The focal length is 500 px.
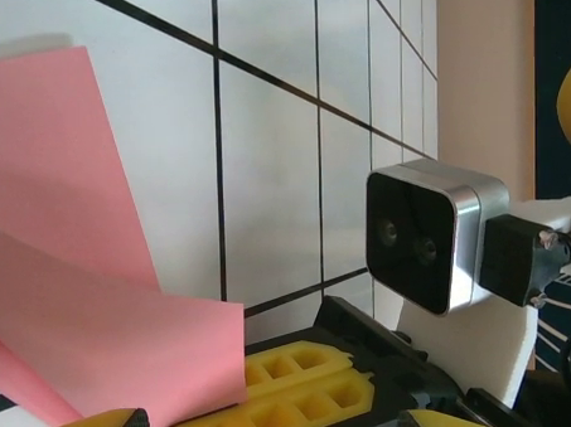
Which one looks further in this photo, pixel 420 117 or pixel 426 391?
pixel 420 117

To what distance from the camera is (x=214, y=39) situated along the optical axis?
7.33 inches

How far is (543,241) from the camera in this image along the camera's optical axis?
13.6 cm

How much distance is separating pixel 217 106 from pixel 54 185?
80 mm

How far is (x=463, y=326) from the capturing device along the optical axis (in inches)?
6.59

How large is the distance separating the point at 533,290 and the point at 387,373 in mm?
50

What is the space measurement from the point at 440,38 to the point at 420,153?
0.259 meters

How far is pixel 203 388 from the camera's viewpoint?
131 mm

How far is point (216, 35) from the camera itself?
18.7 centimetres

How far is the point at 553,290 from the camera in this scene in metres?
0.649

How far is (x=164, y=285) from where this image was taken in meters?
0.156

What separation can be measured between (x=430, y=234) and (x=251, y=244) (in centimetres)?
7.9

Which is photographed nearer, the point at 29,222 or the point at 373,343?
the point at 29,222

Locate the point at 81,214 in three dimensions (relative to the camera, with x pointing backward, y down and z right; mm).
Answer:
(-127, 0, -53)

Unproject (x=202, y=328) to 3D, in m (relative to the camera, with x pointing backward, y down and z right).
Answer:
(-0.127, 0.030, -0.022)

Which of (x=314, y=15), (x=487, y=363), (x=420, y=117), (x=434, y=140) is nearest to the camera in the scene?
(x=487, y=363)

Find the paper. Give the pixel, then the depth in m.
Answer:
[18,250], 0.109 m

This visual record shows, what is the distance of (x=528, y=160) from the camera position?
2.176 ft
